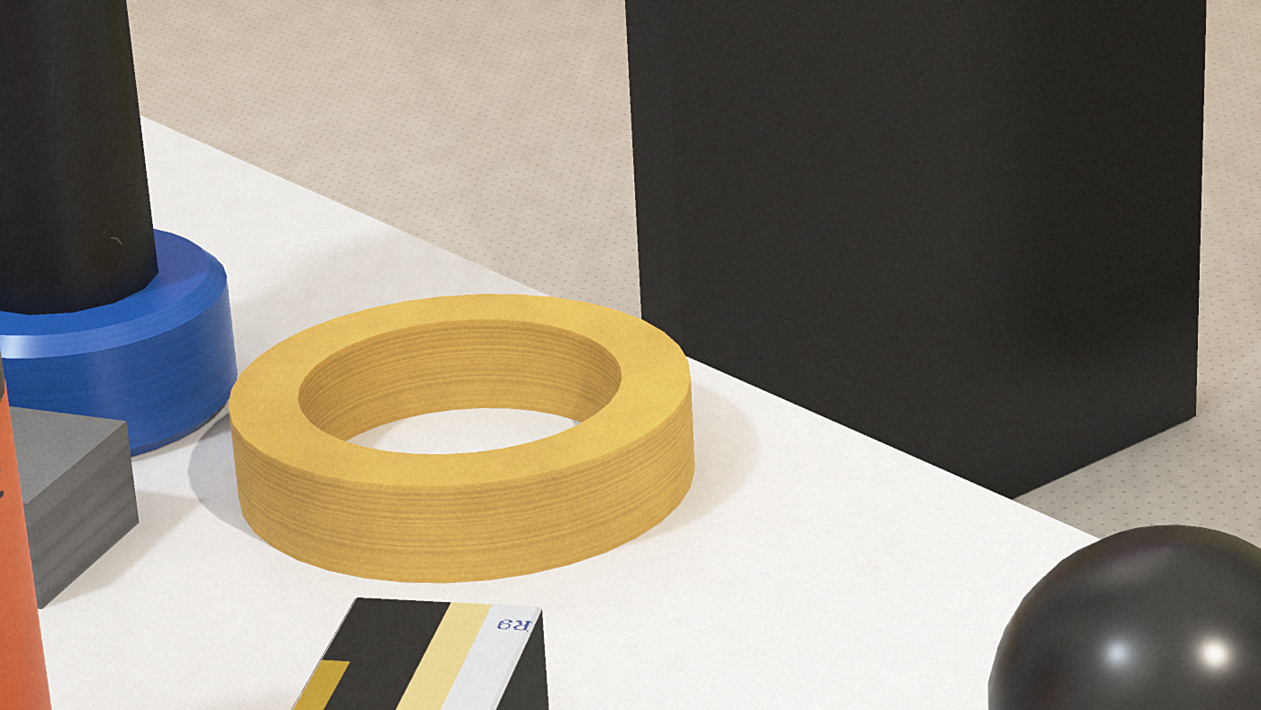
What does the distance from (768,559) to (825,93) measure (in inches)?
66.79

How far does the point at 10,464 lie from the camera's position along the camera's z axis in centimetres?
55.3

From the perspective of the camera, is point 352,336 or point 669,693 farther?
point 352,336

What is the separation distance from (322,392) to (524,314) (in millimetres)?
55

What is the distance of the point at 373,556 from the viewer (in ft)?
2.294

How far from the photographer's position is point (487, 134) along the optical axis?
3.561m

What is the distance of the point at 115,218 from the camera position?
75.9 cm

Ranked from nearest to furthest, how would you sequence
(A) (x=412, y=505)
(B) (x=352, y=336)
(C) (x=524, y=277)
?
(A) (x=412, y=505) < (B) (x=352, y=336) < (C) (x=524, y=277)

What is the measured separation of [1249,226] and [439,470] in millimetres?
2593

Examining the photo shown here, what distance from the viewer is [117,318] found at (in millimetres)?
756

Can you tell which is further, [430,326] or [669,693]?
[430,326]

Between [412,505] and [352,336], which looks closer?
[412,505]

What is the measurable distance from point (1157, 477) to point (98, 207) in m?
2.021

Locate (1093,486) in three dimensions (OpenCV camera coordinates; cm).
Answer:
(39.3, 11.1, 267.8)

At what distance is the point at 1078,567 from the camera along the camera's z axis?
55.9 centimetres

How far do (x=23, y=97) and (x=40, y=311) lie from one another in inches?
2.14

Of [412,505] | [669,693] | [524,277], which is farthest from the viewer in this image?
[524,277]

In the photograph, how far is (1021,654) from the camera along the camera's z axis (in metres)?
0.556

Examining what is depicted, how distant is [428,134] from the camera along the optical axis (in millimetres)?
3570

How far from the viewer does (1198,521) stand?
260.9 centimetres

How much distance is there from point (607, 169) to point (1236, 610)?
2.909m

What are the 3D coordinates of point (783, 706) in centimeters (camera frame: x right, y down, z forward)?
(3.1, 7.2, 64.2)

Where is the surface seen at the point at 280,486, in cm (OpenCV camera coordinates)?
(-7.9, 3.0, 70.7)
